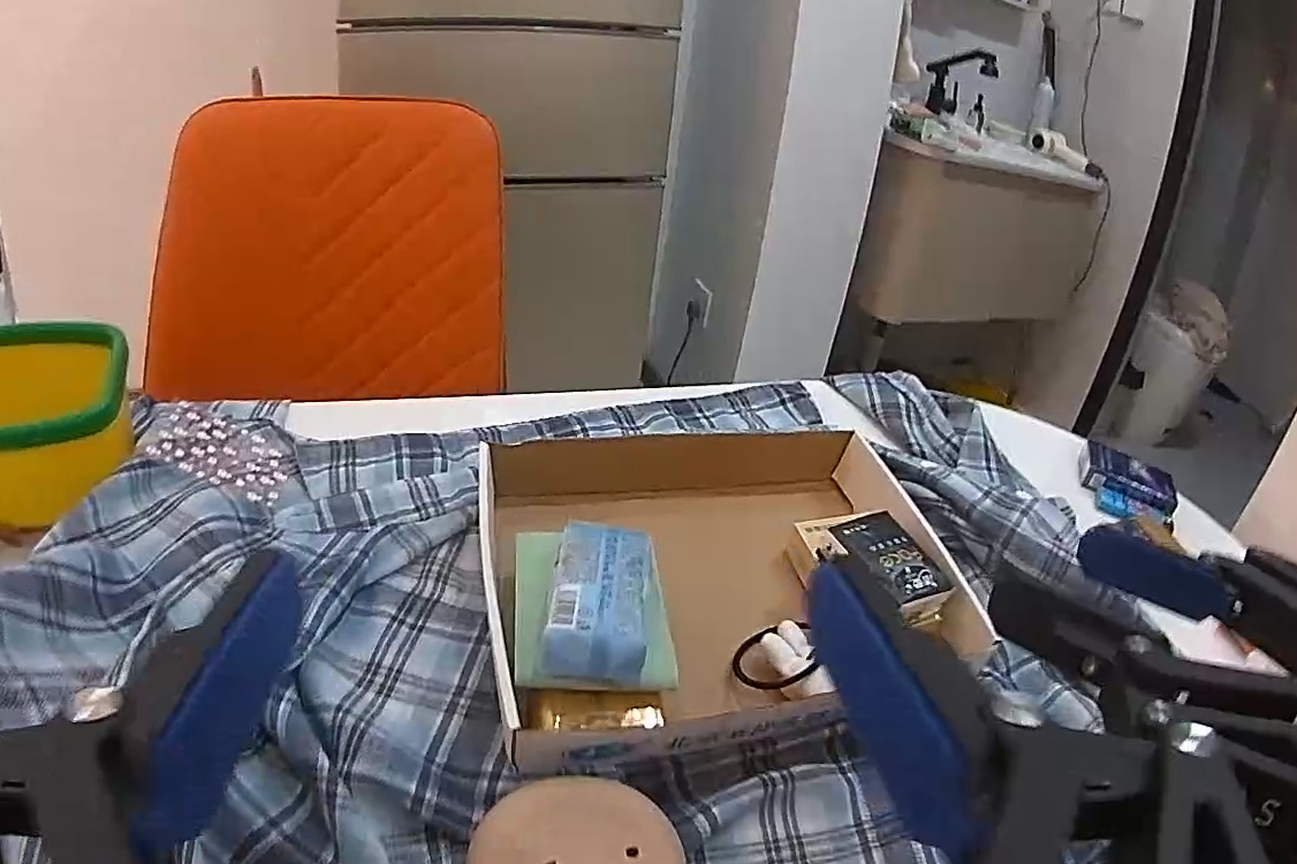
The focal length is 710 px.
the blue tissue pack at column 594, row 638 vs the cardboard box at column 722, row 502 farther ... the cardboard box
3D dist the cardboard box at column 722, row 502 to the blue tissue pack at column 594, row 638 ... 7.2 inches
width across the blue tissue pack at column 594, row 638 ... 1.6 inches
